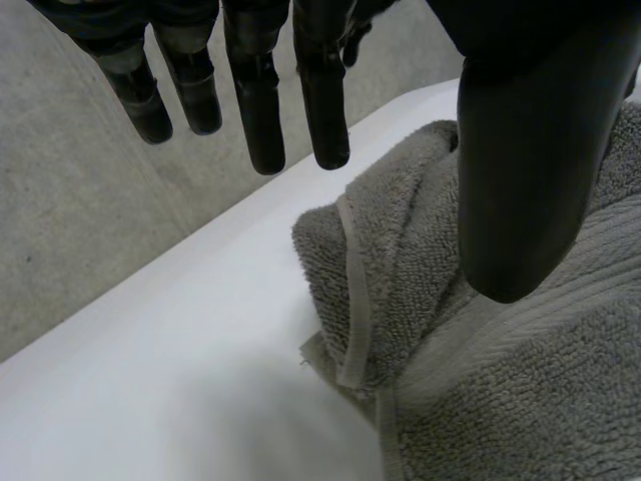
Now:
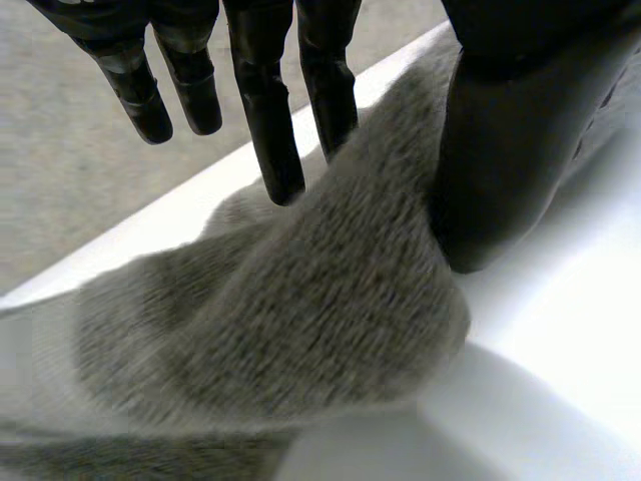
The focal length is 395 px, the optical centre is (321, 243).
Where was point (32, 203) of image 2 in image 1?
out of view
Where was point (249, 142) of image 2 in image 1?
[214, 220]
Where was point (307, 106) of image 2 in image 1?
[272, 181]
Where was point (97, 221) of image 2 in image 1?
[44, 317]
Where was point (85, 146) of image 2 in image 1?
[33, 235]
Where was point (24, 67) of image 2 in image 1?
out of view
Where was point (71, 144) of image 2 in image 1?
[16, 234]
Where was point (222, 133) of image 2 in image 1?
[186, 212]
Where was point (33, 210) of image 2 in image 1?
out of view
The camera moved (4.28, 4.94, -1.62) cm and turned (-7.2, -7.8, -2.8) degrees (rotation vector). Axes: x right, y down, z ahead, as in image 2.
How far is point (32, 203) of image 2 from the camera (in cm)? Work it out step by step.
Same point in image 1: out of view, so can't triangulate
Depth by eye ≈ 58.6 cm
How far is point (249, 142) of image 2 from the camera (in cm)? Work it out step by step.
Same point in image 1: (214, 220)
Lens distortion: small
With the camera's turn undone = (214, 220) rotated by (7.2, 7.8, 2.8) degrees = (271, 167)
Disparity in y = 167 − 142 = 25 px
Pixels from centre = 167 − 243 = -76 px
Depth = (focal length × move down − pixels from centre × move ahead) ÷ disparity = (395 × 4.94 − (-76) × (-1.62)) ÷ 25 = (1951.3 − 123.12) ÷ 25 = 1828.18 ÷ 25 = 73.1 cm
